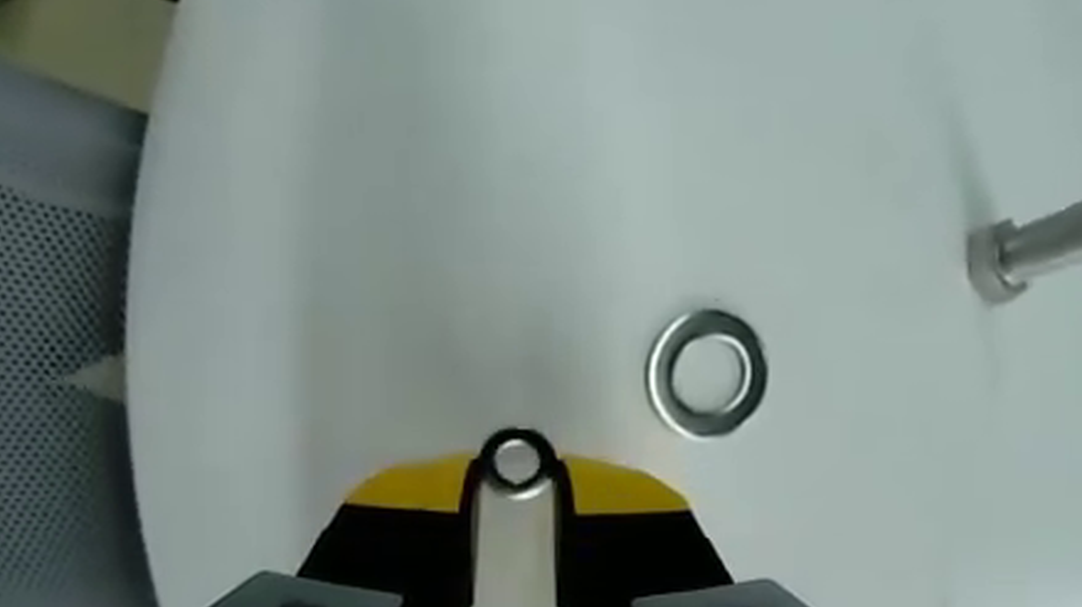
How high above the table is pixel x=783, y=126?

~0 millimetres.

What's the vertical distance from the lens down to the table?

~138 millimetres.

